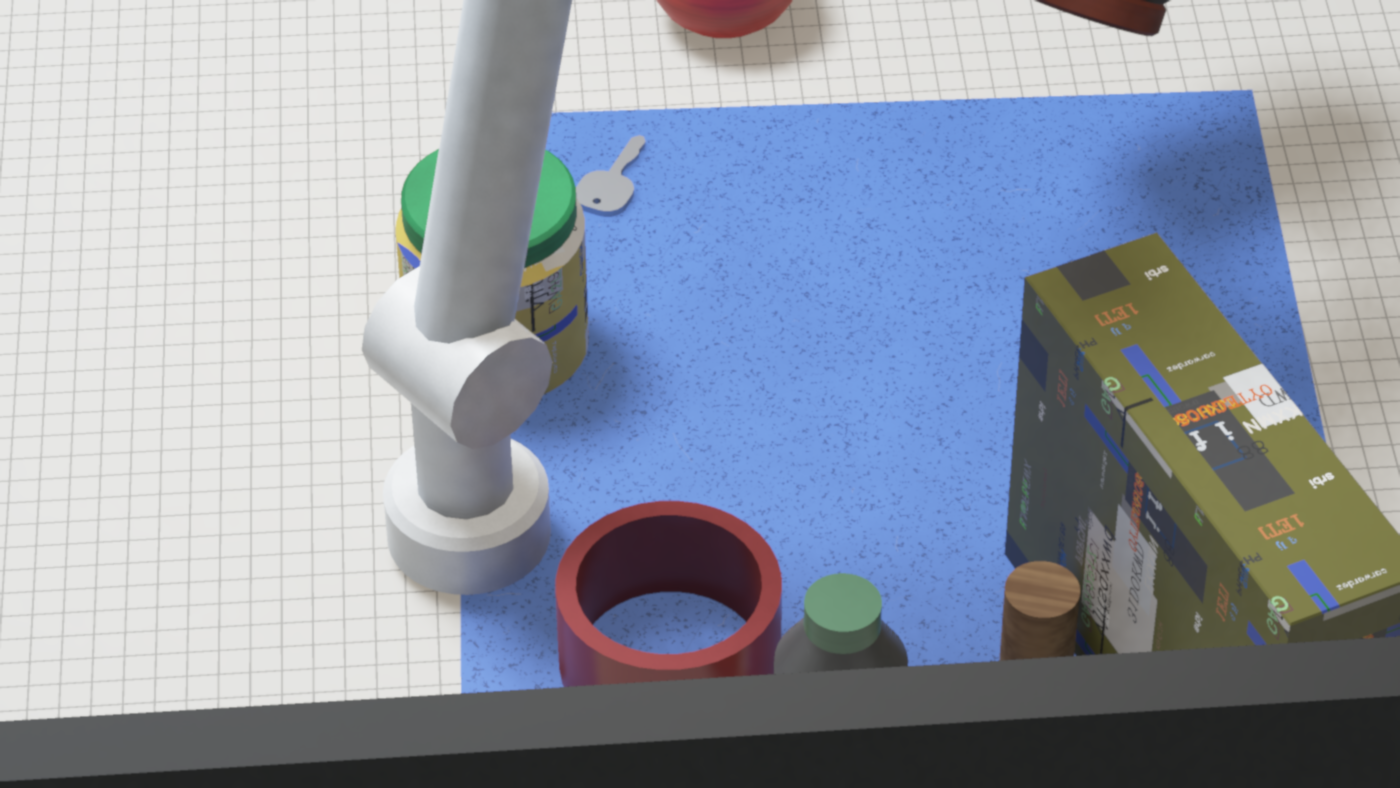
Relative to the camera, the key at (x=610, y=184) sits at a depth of 1.88 metres.
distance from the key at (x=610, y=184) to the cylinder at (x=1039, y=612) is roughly 0.36 metres
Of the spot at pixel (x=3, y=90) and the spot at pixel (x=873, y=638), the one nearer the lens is the spot at pixel (x=873, y=638).
